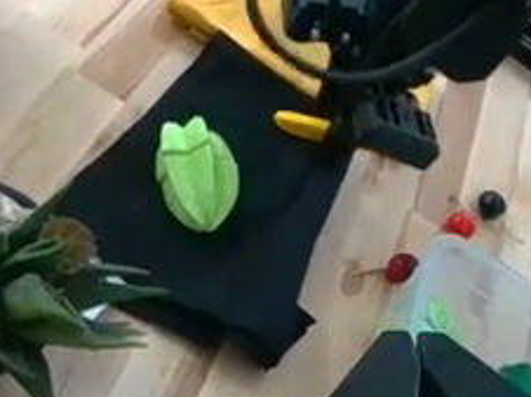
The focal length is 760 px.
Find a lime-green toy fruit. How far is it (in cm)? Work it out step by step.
Pixel: (193, 160)
Edge pixels: (182, 127), (215, 227)
Apparent span = √((215 - 182)² + (227 - 127)²) = 105 px
Real span ≈ 6.9 cm
Distance = focal length × real span / apparent span = 760 × 6.9 / 105 = 49.9 cm
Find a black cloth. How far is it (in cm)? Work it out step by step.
Pixel: (229, 271)
Edge pixels: (136, 126), (299, 285)
Apparent span = √((299 - 136)² + (285 - 126)²) = 228 px
Real span ≈ 15.3 cm
Distance = focal length × real span / apparent span = 760 × 15.3 / 228 = 51.0 cm
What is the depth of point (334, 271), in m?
0.542
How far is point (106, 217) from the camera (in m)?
0.458
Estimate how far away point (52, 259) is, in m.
0.321
